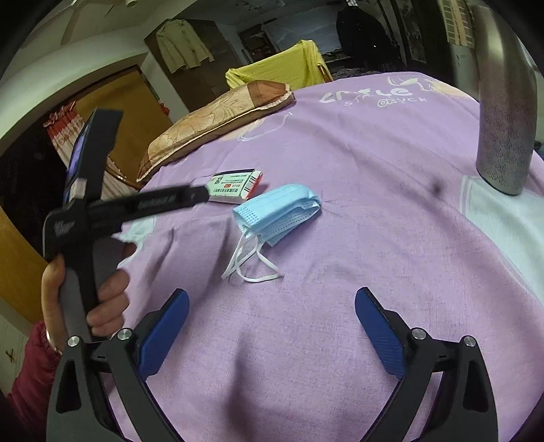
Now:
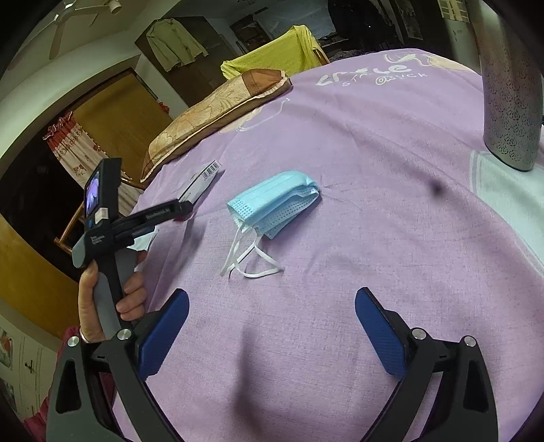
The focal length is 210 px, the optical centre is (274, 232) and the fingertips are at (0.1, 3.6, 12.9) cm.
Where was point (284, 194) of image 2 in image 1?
[288, 205]
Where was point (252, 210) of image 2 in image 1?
[258, 218]
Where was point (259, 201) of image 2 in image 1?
[266, 209]
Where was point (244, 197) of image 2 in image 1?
[251, 205]
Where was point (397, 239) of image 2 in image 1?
[391, 253]
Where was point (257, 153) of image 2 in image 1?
[259, 164]
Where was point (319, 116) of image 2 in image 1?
[322, 133]
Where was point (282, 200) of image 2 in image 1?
[286, 211]
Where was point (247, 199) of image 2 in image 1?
[254, 206]
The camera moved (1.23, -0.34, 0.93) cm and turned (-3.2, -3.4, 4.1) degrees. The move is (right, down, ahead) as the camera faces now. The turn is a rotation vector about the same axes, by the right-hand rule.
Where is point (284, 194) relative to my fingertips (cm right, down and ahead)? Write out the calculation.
Match in image 1: (288, 205)
Lens distortion: too large to triangulate
Depth ≈ 15.6 cm
Right of the camera = (x − centre x) × depth ÷ focal length = (284 − 274) × 15.6 ÷ 210 = 0.7 cm
Down from the camera = (y − centre y) × depth ÷ focal length = (194 − 232) × 15.6 ÷ 210 = -2.8 cm
From the fingertips = (right, down, depth) − fingertips = (0.7, -2.8, 15.6) − (0.1, 3.6, 12.9) = (0.6, -6.4, 2.7) cm
Between the fingers? no
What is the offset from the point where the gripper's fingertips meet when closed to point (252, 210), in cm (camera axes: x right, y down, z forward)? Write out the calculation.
Match in image 1: (258, 218)
Lens distortion: small
With the camera's turn undone = (258, 218) rotated by (3.2, 3.4, -4.1) degrees = (269, 207)
Shift in x = 269 − 252 = 17 px
Pixels from centre = 269 − 274 = -5 px
Depth = (focal length × move right − pixels from centre × move ahead) ÷ shift = (210 × 1.23 − (-5) × 0.93) ÷ 17 = (258.3 − (-4.65)) ÷ 17 = 262.95 ÷ 17 = 15.5 cm
Right of the camera = (x − centre x) × depth ÷ focal length = (252 − 274) × 15.5 ÷ 210 = -1.6 cm
Down from the camera = (y − centre y) × depth ÷ focal length = (210 − 232) × 15.5 ÷ 210 = -1.6 cm
From the fingertips = (right, down, depth) − fingertips = (-1.6, -1.6, 15.5) − (0.1, 3.6, 12.9) = (-1.7, -5.2, 2.6) cm
Between the fingers? no
